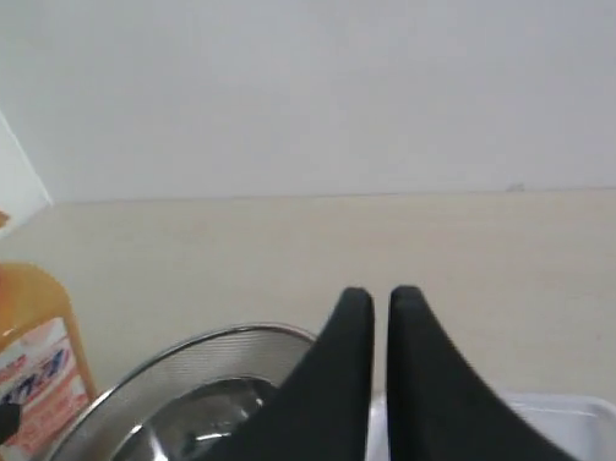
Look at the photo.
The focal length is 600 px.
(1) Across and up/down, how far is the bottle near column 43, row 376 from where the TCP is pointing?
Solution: You'd go 8.8in left and 7.8in down.
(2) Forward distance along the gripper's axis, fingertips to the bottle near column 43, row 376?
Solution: Looks like 9.1in.
